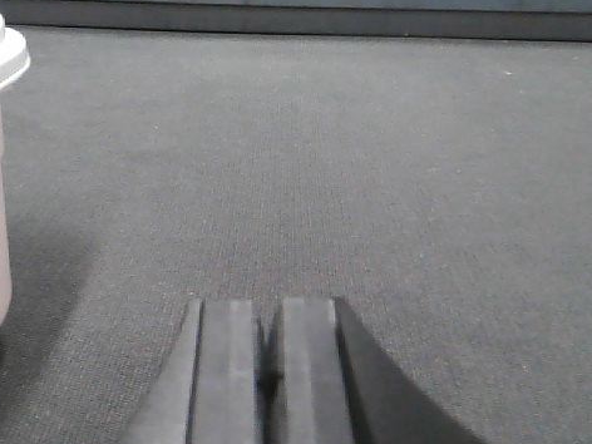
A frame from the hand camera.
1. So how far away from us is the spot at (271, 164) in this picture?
The spot at (271, 164) sits about 515 mm away.
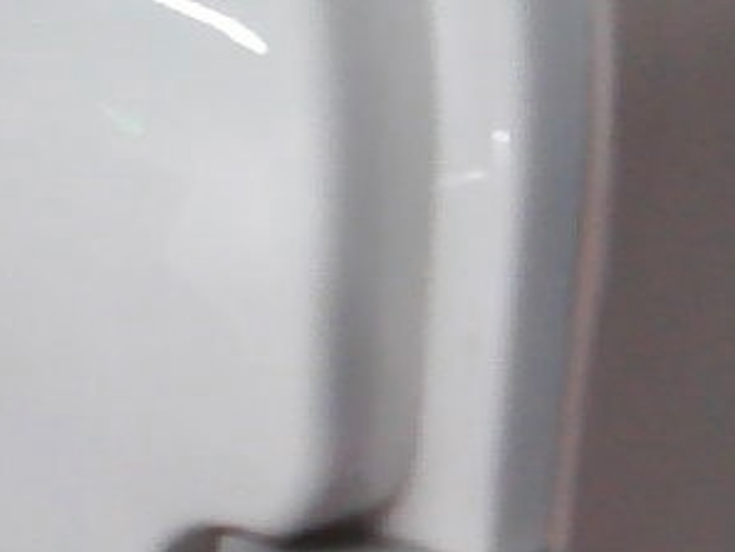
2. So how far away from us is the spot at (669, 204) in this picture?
The spot at (669, 204) sits about 88 mm away.
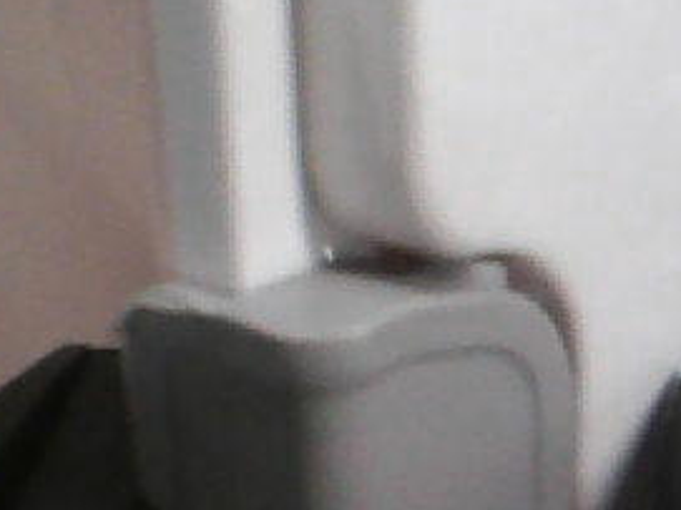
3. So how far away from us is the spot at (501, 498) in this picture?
The spot at (501, 498) sits about 97 mm away.
